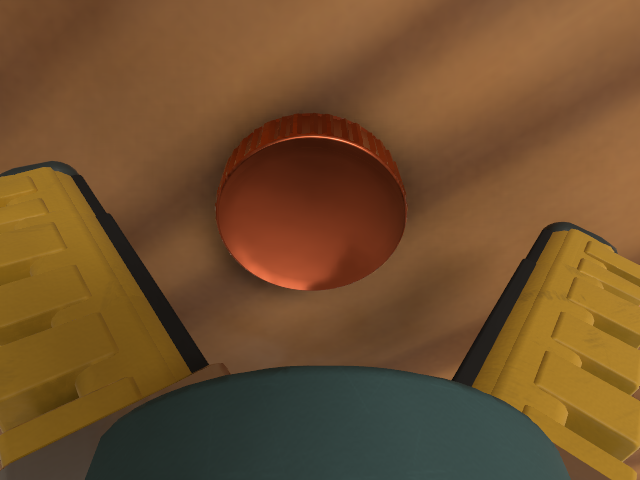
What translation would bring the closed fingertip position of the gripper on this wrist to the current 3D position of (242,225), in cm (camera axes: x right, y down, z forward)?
(-2.3, -0.5, 1.4)

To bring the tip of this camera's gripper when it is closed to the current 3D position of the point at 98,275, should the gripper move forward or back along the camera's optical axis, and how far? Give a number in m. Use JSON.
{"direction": "back", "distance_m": 0.044}

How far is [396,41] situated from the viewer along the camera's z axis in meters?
0.115

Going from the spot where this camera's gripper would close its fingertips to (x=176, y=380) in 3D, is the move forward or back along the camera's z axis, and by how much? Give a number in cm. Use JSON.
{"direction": "back", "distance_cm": 5.6}

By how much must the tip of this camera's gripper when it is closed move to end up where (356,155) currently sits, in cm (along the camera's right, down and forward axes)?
(1.1, -2.3, 0.0)

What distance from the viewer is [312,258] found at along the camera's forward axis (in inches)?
5.55

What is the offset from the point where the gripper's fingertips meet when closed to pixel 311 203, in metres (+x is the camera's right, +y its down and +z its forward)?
(-0.002, -0.011, 0.010)

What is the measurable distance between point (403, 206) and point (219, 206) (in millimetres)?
54

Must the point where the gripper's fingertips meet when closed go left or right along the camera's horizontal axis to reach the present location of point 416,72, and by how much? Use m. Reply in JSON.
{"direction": "right", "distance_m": 0.027}

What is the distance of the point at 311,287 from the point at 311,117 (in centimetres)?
5.6

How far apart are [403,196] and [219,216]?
2.14 inches

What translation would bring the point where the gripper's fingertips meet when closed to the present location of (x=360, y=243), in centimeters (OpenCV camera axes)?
(1.3, 0.1, 1.9)

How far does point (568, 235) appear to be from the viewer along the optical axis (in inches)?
4.24

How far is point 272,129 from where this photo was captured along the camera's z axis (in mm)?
123

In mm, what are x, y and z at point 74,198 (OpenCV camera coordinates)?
(-51, -9, 91)

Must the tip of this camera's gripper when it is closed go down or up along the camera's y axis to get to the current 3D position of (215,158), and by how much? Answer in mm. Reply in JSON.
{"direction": "up", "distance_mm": 25}

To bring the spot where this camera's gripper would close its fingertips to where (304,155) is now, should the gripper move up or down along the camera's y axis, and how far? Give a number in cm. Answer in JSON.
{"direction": "up", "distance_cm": 2.3}

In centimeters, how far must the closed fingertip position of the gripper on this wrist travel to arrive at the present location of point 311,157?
2.2

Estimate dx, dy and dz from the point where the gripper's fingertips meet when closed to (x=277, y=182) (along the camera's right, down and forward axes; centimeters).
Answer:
(-1.1, -1.6, 0.5)

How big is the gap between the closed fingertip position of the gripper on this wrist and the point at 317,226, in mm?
15
